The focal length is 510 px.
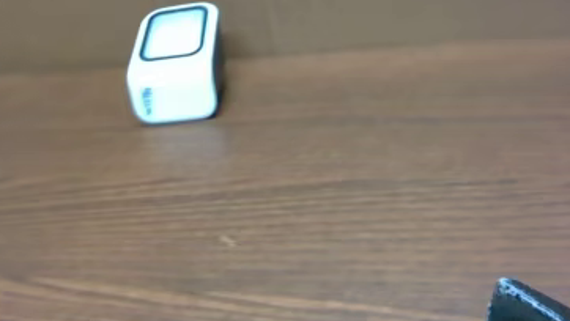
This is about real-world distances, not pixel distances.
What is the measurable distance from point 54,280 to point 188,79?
0.230m

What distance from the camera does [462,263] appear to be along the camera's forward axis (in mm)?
330

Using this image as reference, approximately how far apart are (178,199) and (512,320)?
35.2 cm

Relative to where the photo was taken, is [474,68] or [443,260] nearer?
[443,260]

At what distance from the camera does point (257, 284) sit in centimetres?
33.6

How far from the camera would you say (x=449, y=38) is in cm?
59.5

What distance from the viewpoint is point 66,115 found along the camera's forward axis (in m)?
0.587

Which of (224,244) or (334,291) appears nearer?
(334,291)

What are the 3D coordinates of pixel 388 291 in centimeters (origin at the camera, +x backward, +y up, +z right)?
(-31.8, -7.8, 6.0)

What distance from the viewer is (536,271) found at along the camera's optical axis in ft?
1.041

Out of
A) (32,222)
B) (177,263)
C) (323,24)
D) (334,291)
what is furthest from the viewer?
(323,24)

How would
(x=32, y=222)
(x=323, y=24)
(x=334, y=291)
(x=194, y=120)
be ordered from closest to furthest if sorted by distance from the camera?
(x=334, y=291), (x=32, y=222), (x=194, y=120), (x=323, y=24)

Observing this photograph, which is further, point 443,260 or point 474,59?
point 474,59

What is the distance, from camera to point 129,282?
35.1 centimetres

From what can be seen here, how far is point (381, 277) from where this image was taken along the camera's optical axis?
328 mm

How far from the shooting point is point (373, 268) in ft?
1.097

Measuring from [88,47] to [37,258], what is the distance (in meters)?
0.409

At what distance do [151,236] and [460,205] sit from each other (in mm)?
225

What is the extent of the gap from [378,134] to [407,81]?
10.4cm

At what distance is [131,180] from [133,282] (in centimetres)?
12.8

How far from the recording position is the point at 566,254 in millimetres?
325

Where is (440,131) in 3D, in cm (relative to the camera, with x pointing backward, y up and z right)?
(-45.0, 2.6, 13.1)

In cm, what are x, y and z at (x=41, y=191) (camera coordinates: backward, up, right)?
(-46.0, -2.9, -22.7)
